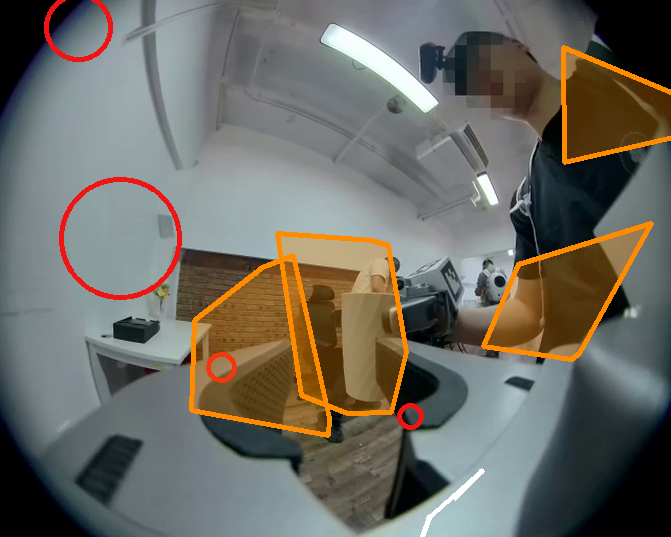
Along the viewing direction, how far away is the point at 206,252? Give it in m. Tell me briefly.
That's 1.27 m.
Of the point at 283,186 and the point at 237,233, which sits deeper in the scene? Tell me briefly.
It's the point at 283,186.
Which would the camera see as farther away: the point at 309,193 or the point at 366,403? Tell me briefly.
It's the point at 309,193.
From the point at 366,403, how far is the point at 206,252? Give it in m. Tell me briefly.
It's about 2.05 m.
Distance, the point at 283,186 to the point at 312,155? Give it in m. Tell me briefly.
Looks like 0.67 m.
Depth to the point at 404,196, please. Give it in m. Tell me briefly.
Roughly 2.72 m.
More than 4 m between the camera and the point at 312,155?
No.
